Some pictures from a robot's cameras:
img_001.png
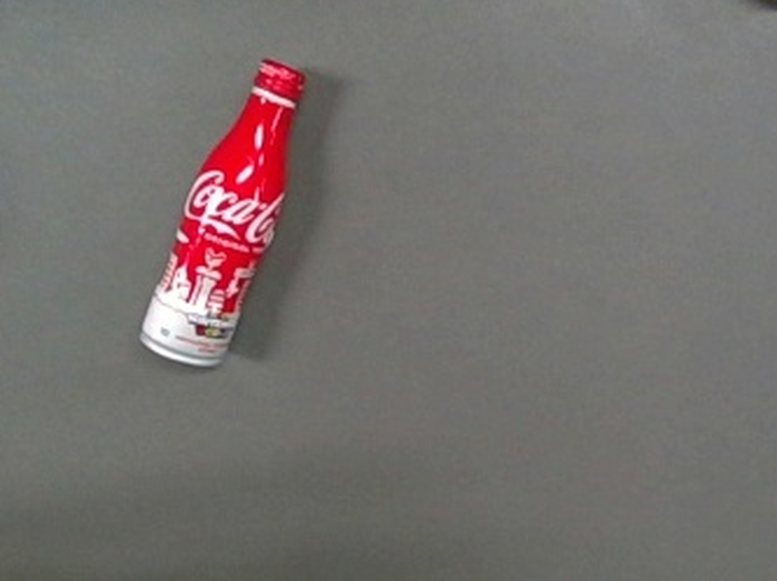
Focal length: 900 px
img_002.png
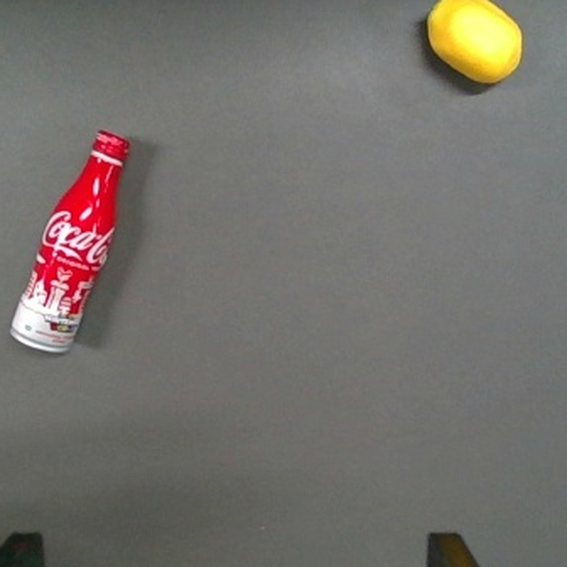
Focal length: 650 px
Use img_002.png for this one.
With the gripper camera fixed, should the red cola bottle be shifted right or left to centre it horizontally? Right.
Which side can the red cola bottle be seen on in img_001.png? Left.
